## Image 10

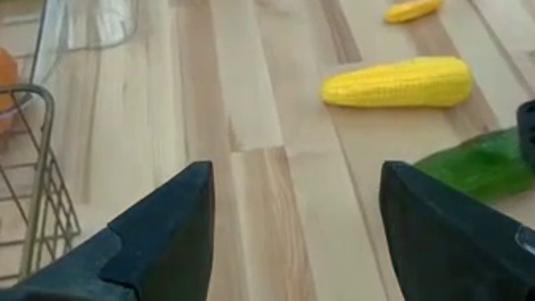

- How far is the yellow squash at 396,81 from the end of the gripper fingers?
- Roughly 32.5 cm.
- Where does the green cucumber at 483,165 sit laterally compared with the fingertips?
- 15.1 cm to the right.
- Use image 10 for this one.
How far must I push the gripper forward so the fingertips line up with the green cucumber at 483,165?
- Roughly 22.2 cm.
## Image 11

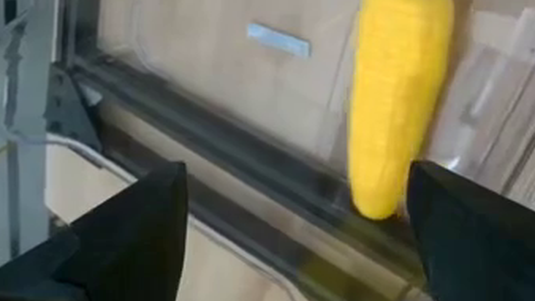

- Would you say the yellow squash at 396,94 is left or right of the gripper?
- Right.
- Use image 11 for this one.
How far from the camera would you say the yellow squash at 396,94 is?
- Roughly 23.1 cm.
